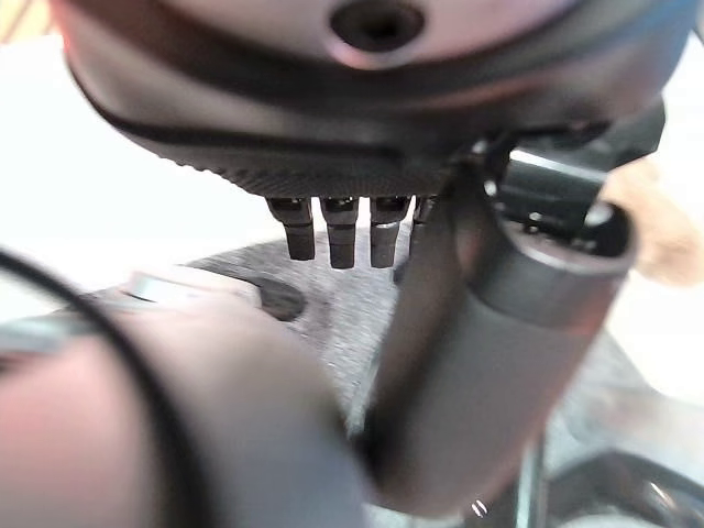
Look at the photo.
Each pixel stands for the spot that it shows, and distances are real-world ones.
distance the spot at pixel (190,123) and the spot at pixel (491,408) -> Just about 79 mm.
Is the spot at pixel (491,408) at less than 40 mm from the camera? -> No
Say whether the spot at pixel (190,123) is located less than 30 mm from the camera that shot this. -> No
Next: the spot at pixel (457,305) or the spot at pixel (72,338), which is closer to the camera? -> The spot at pixel (457,305) sits closer.
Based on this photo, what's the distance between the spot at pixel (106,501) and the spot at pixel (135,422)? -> Looks like 16 mm.
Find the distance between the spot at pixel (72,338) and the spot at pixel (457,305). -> 99 mm or so.
